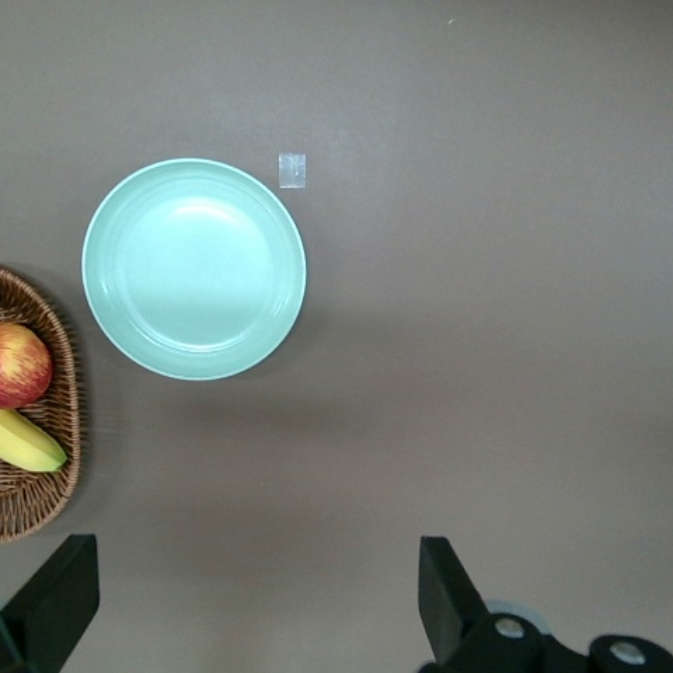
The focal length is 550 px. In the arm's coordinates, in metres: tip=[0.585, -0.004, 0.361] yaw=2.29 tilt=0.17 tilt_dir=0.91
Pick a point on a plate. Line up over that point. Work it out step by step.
Plate: at (195, 255)
Where the gripper would land: (270, 312)
Offset right in the picture ≈ -0.067 m
Offset up in the picture ≈ 0.054 m
Picture right, in the arm's axes = (cos(yaw), sin(yaw)) = (cos(2.29), sin(2.29)) = (-0.659, 0.752)
Picture up, in the arm's axes = (-sin(yaw), cos(yaw)) = (-0.752, -0.659)
Move = offset right × picture right + offset up × picture up = -0.067 × (-0.659, 0.752) + 0.054 × (-0.752, -0.659) = (0.004, -0.086) m
Goal = tip + move = (0.585, -0.004) + (0.004, -0.086) = (0.589, -0.090) m
Distance to move = √(0.004² + (-0.086)²) = 0.086 m
Already lined up (within 0.02 m)? 0.086 ≥ 0.02, so no
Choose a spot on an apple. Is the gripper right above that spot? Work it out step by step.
Apple: at (2, 365)
Where the gripper would land: (270, 312)
Offset right in the picture ≈ -0.222 m
Offset up in the picture ≈ -0.023 m
Picture right, in the arm's axes = (cos(yaw), sin(yaw)) = (cos(2.29), sin(2.29)) = (-0.659, 0.752)
Picture up, in the arm's axes = (-sin(yaw), cos(yaw)) = (-0.752, -0.659)
Move = offset right × picture right + offset up × picture up = -0.222 × (-0.659, 0.752) + (-0.023) × (-0.752, -0.659) = (0.164, -0.152) m
Goal = tip + move = (0.585, -0.004) + (0.164, -0.152) = (0.749, -0.156) m
Distance to move = √(0.164² + (-0.152)²) = 0.224 m
Lined up (within 0.02 m)? 0.224 ≥ 0.02, so no
